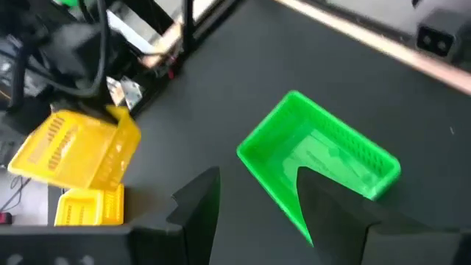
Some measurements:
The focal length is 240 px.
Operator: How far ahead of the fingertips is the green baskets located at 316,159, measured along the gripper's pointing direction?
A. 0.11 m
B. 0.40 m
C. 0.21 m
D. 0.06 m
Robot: C.
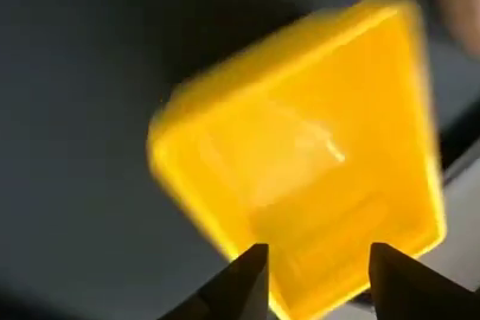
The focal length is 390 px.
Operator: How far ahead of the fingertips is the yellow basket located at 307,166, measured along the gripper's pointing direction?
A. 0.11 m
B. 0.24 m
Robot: A.
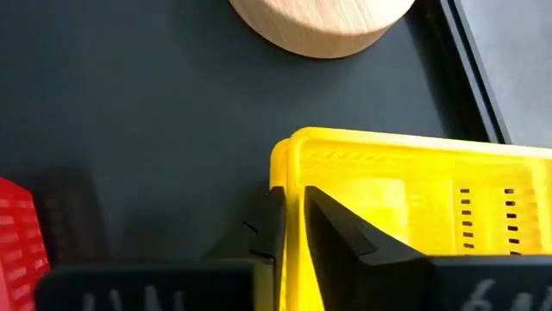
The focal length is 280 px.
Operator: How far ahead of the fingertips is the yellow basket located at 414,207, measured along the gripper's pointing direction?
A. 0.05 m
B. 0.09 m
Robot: A.
